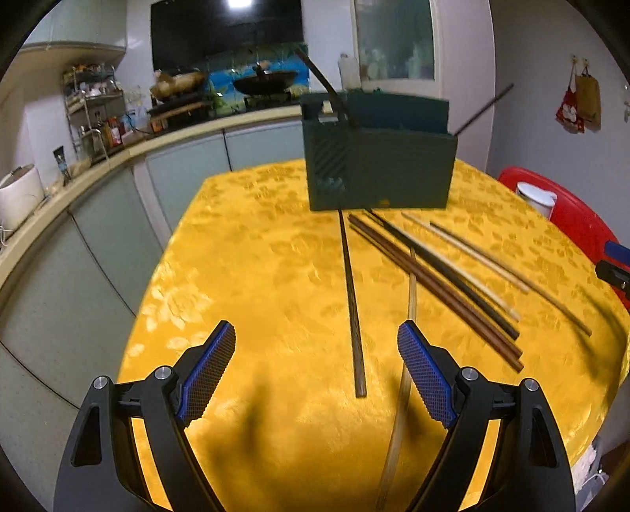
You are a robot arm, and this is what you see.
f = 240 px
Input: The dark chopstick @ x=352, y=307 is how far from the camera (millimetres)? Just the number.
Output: 203
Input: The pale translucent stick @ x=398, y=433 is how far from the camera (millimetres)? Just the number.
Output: 116
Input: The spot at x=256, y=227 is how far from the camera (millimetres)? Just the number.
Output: 314
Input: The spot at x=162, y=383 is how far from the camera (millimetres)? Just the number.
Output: 65
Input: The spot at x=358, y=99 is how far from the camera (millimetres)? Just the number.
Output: 263
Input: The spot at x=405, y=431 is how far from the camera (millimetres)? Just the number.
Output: 118
